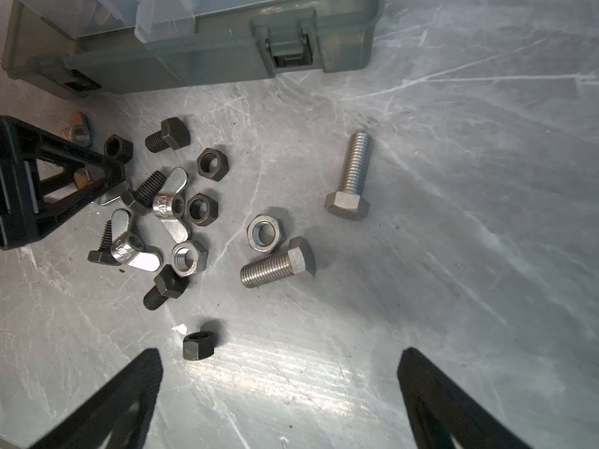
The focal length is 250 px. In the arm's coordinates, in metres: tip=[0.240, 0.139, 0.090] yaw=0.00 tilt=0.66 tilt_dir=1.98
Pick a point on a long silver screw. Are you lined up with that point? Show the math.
Long silver screw: at (346, 203)
Going straight down, the gripper lands at: (311, 312)
Gap right in the picture ≈ 0.026 m
Gap up in the picture ≈ 0.065 m
Picture right, in the arm's axes = (cos(yaw), sin(yaw)) = (cos(0.00), sin(0.00)) = (1.000, 0.000)
Picture up, in the arm's axes = (-sin(yaw), cos(yaw)) = (0.000, 1.000)
Move = gap right * picture right + gap up * picture up = 0.026 * (1.000, 0.000) + 0.065 * (0.000, 1.000) = (0.026, 0.065) m
New position = tip + move = (0.240, 0.139) + (0.026, 0.065) = (0.266, 0.204) m
Distance to move = sqrt(0.026^2 + 0.065^2) = 0.070 m
Lined up (within 0.02 m)? 0.070 >= 0.02, so no
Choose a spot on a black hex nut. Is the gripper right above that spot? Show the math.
Black hex nut: at (198, 343)
Going straight down, the gripper lands at: (311, 312)
Gap right in the picture ≈ -0.072 m
Gap up in the picture ≈ -0.018 m
Picture right, in the arm's axes = (cos(yaw), sin(yaw)) = (cos(0.00), sin(0.00)) = (1.000, 0.000)
Picture up, in the arm's axes = (-sin(yaw), cos(yaw)) = (0.000, 1.000)
Move = gap right * picture right + gap up * picture up = -0.072 * (1.000, 0.000) + (-0.018) * (0.000, 1.000) = (-0.072, -0.018) m
New position = tip + move = (0.240, 0.139) + (-0.072, -0.018) = (0.168, 0.121) m
Distance to move = sqrt((-0.072)^2 + (-0.018)^2) = 0.074 m
Lined up (within 0.02 m)? 0.074 >= 0.02, so no
